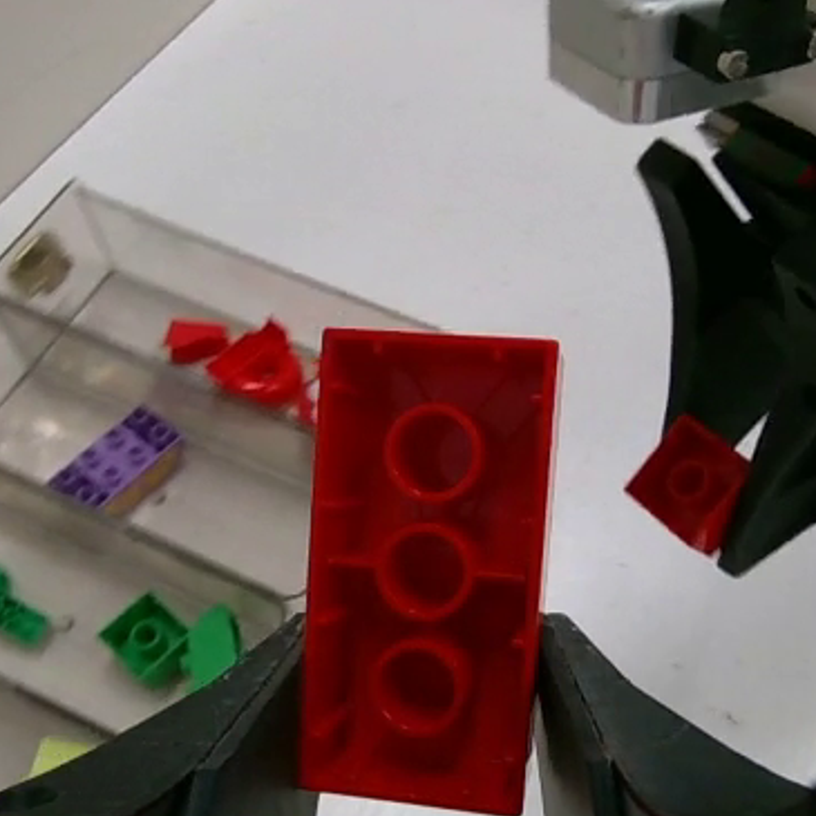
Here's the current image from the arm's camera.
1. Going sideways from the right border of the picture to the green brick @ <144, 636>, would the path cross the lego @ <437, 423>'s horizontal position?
yes
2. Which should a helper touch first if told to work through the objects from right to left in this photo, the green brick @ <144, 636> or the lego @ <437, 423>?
the lego
